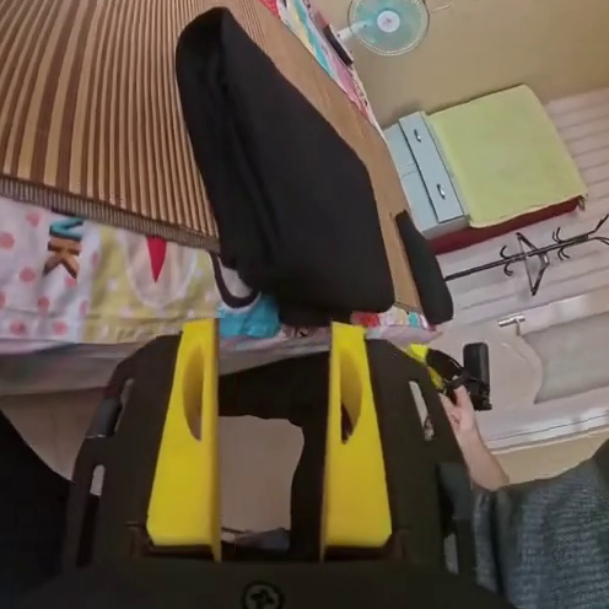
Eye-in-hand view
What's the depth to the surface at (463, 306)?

About 106.1 in.

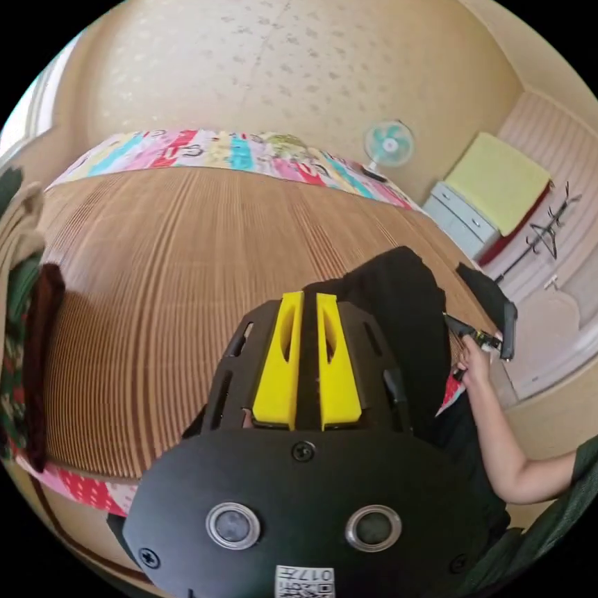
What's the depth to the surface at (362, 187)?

About 40.6 in.

